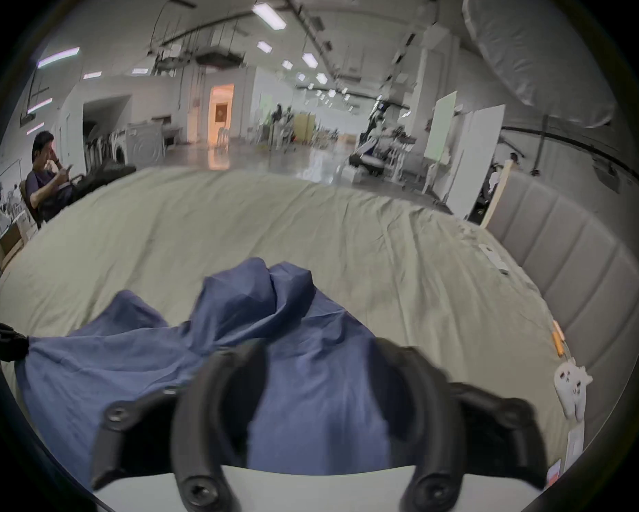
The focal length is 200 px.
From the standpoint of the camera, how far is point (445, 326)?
252 millimetres

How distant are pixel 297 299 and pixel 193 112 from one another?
320.68 inches

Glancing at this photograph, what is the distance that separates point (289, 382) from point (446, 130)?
4027 millimetres

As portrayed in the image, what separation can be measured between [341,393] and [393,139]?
4131mm

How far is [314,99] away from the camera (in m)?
5.342

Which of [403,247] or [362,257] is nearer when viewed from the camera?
[362,257]

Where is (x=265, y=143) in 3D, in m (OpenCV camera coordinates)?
(-1.728, -3.597, 5.446)

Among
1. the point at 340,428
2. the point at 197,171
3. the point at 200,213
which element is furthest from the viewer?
the point at 197,171

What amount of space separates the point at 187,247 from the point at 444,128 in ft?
13.639

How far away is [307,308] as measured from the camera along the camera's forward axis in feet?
0.784

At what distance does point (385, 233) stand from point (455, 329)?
0.283 meters

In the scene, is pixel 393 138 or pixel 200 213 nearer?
pixel 200 213

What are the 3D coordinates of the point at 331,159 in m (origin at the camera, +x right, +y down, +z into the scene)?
(0.303, -2.377, 4.459)

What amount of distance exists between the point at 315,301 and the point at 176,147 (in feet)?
25.669

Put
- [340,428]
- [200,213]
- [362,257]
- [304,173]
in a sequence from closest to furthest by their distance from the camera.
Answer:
[340,428] < [362,257] < [200,213] < [304,173]

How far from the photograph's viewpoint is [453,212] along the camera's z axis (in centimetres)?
245.1

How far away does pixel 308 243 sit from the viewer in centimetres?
37.5

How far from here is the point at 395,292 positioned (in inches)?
11.85

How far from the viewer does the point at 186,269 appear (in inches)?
10.34

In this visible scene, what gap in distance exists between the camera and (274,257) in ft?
1.063

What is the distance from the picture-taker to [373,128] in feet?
10.232

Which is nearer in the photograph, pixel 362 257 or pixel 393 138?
pixel 362 257

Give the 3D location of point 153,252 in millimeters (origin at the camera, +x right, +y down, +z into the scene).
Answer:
(-306, -7, 274)
